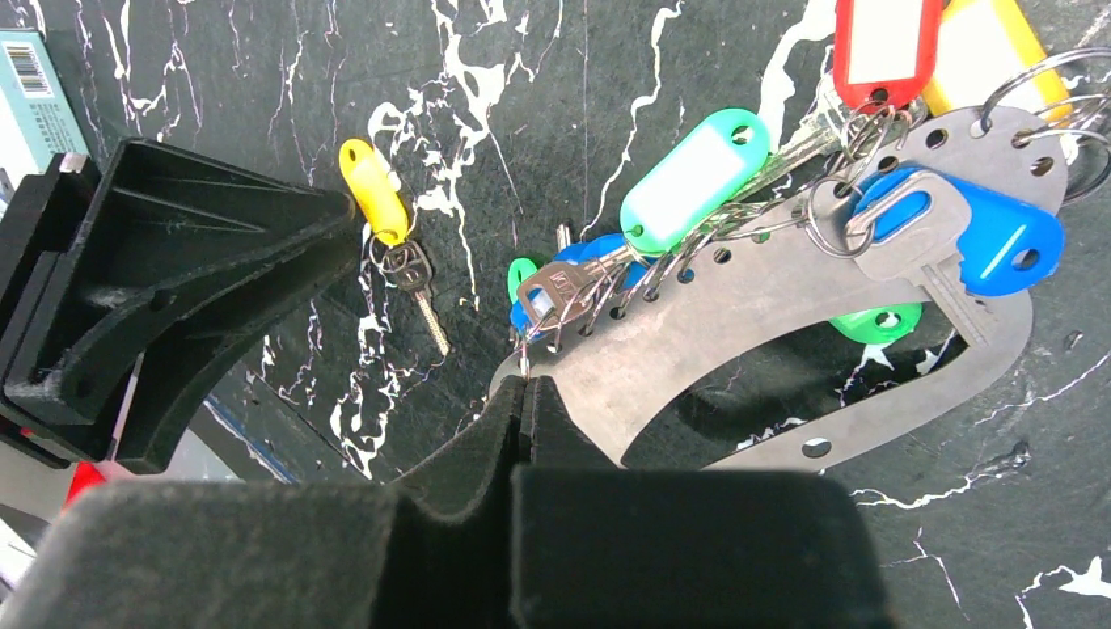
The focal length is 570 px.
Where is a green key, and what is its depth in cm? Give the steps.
Position in the image: (719, 156)
Endpoints: (629, 241), (759, 119)
Span in pixels = √((759 − 629)² + (241 − 119)²) = 178 px
True span ≈ 4.8 cm
Depth = focal length × true span / span in pixels = 570 × 4.8 / 178 = 15.4 cm
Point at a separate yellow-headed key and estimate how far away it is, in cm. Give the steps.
Position in the image: (360, 164)
Endpoints: (347, 140), (402, 242)
Span in pixels = √((402 − 347)² + (242 − 140)²) = 116 px
True span ≈ 4.7 cm
Depth = focal length × true span / span in pixels = 570 × 4.7 / 116 = 23.1 cm
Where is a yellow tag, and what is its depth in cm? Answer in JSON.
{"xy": [989, 46], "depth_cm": 12.4}
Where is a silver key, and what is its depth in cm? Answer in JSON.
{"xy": [916, 256], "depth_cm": 13.1}
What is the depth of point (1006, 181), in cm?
12.7
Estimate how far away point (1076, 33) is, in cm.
12.0
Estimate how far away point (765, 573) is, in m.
0.030
